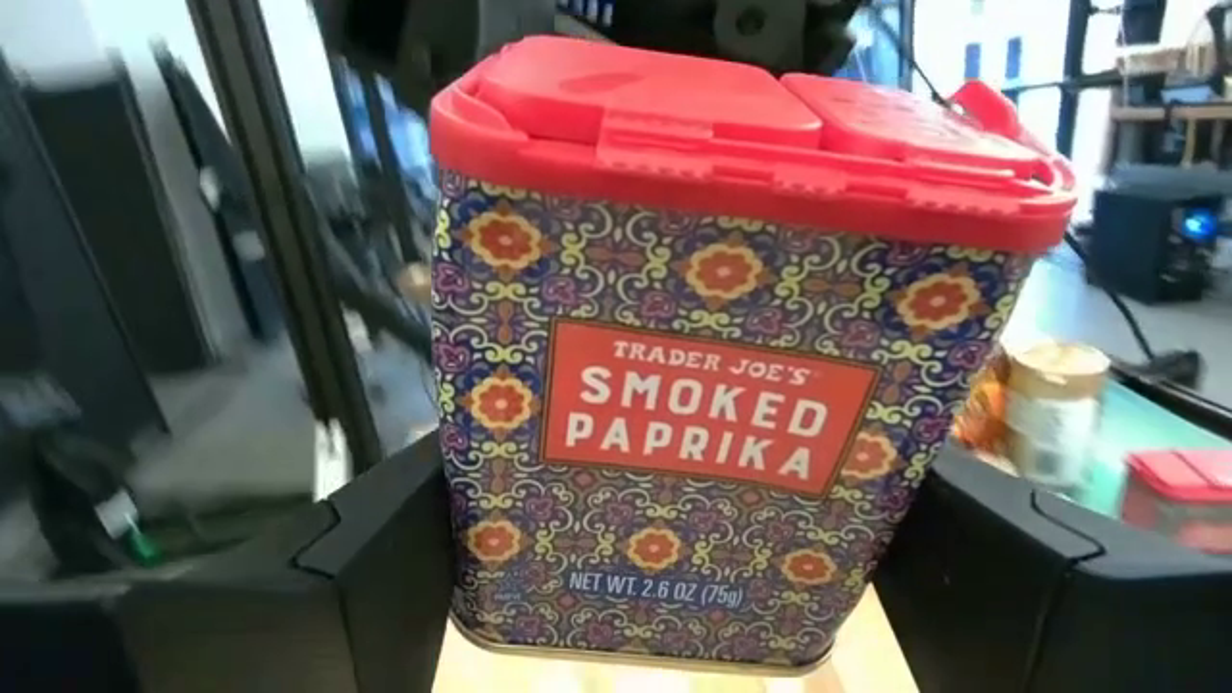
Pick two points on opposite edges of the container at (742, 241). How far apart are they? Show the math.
Physical size ≈ 6.1 cm
Edge pixels: (435, 332), (964, 392)
Size in the image = sqrt((964 - 435)^2 + (392 - 332)^2) = 532 px
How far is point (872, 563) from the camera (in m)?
0.086
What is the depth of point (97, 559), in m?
0.535
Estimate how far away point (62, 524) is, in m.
0.518
